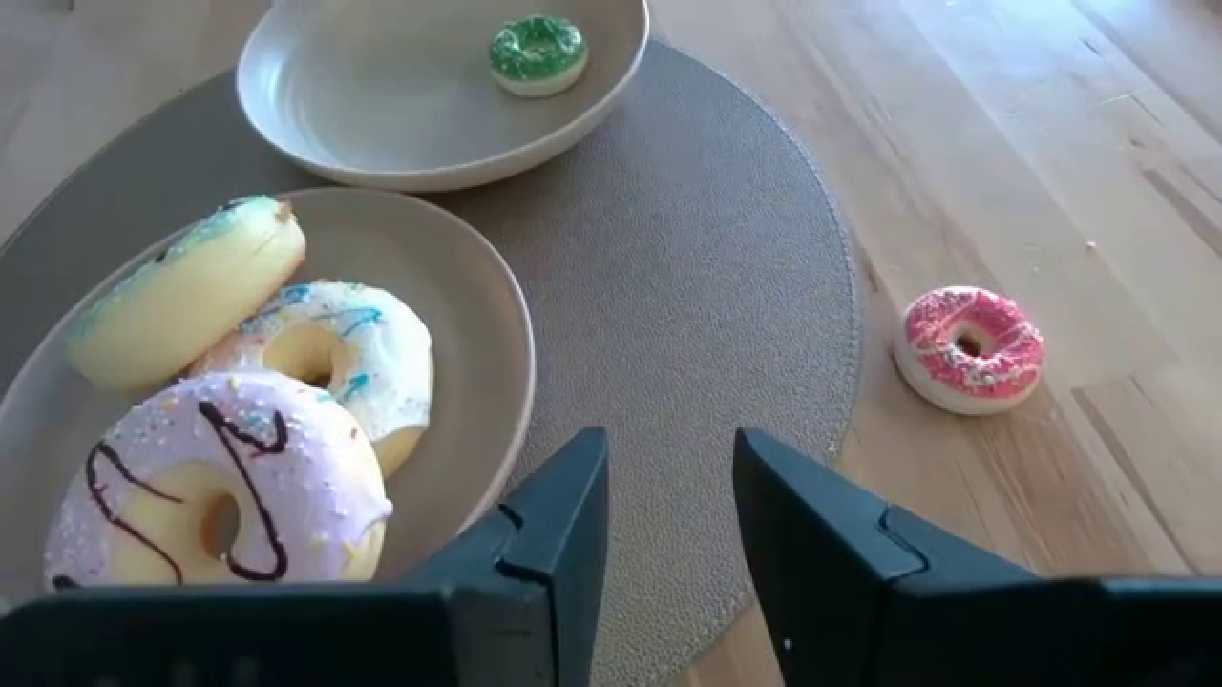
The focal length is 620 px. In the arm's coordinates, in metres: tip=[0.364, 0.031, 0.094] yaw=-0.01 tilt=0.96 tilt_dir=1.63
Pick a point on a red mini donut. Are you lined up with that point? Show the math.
Red mini donut: at (969, 346)
Spot straight below the gripper: (688, 583)
Offset right in the image ≈ 0.102 m
Offset up in the image ≈ 0.074 m
Image right, in the arm's axes = (cos(yaw), sin(yaw)) = (cos(-0.01), sin(-0.01)) = (1.000, -0.010)
Image up, in the arm's axes = (-sin(yaw), cos(yaw)) = (0.010, 1.000)
Move = offset right × image right + offset up × image up = 0.102 × (1.000, -0.010) + 0.074 × (0.010, 1.000) = (0.103, 0.073) m
New position = tip + move = (0.364, 0.031) + (0.103, 0.073) = (0.467, 0.104) m
Length of the move = √(0.103² + 0.073²) = 0.126 m
Lined up (within 0.02 m)? 0.126 ≥ 0.02, so no
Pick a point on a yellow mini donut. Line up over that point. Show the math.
Yellow mini donut: at (193, 292)
Spot straight below the gripper: (688, 583)
Offset right in the image ≈ -0.144 m
Offset up in the image ≈ 0.072 m
Image right, in the arm's axes = (cos(yaw), sin(yaw)) = (cos(-0.01), sin(-0.01)) = (1.000, -0.010)
Image up, in the arm's axes = (-sin(yaw), cos(yaw)) = (0.010, 1.000)
Move = offset right × image right + offset up × image up = -0.144 × (1.000, -0.010) + 0.072 × (0.010, 1.000) = (-0.143, 0.073) m
New position = tip + move = (0.364, 0.031) + (-0.143, 0.073) = (0.221, 0.104) m
Length of the move = √((-0.143)² + 0.073²) = 0.161 m
Lined up before moving (within 0.02 m)? 0.161 ≥ 0.02, so no
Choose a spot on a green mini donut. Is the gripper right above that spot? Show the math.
Green mini donut: at (537, 54)
Spot straight below the gripper: (688, 583)
Offset right in the image ≈ -0.057 m
Offset up in the image ≈ 0.237 m
Image right, in the arm's axes = (cos(yaw), sin(yaw)) = (cos(-0.01), sin(-0.01)) = (1.000, -0.010)
Image up, in the arm's axes = (-sin(yaw), cos(yaw)) = (0.010, 1.000)
Move = offset right × image right + offset up × image up = -0.057 × (1.000, -0.010) + 0.237 × (0.010, 1.000) = (-0.055, 0.238) m
New position = tip + move = (0.364, 0.031) + (-0.055, 0.238) = (0.309, 0.269) m
Length of the move = √((-0.055)² + 0.238²) = 0.244 m
Lined up (within 0.02 m)? 0.244 ≥ 0.02, so no
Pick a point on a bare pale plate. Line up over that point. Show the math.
Bare pale plate: at (371, 96)
Spot straight below the gripper: (688, 583)
Offset right in the image ≈ -0.145 m
Offset up in the image ≈ 0.234 m
Image right, in the arm's axes = (cos(yaw), sin(yaw)) = (cos(-0.01), sin(-0.01)) = (1.000, -0.010)
Image up, in the arm's axes = (-sin(yaw), cos(yaw)) = (0.010, 1.000)
Move = offset right × image right + offset up × image up = -0.145 × (1.000, -0.010) + 0.234 × (0.010, 1.000) = (-0.143, 0.235) m
New position = tip + move = (0.364, 0.031) + (-0.143, 0.235) = (0.221, 0.266) m
Length of the move = √((-0.143)² + 0.235²) = 0.275 m
Lined up before moving (within 0.02 m)? 0.275 ≥ 0.02, so no
